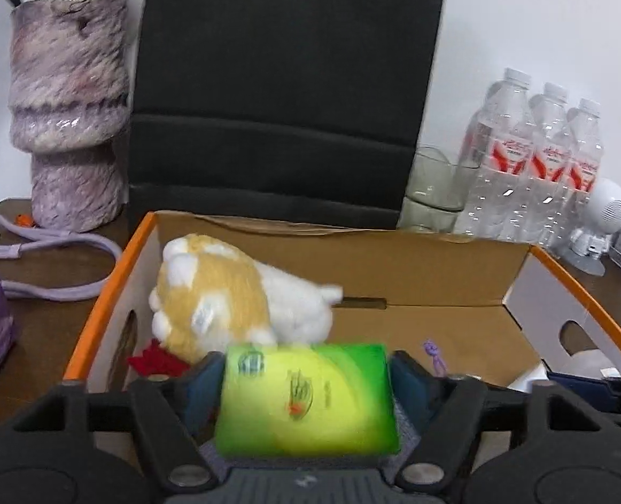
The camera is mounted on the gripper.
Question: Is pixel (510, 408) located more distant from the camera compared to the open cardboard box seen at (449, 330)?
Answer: no

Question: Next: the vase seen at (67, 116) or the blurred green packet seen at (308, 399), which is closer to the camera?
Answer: the blurred green packet

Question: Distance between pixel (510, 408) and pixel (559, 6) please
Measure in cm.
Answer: 52.0 cm

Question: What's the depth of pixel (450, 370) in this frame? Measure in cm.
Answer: 27.4 cm

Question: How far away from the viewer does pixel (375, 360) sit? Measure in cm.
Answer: 14.2 cm

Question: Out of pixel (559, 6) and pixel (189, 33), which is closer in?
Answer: pixel (189, 33)

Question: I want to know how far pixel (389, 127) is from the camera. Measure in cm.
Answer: 32.6 cm

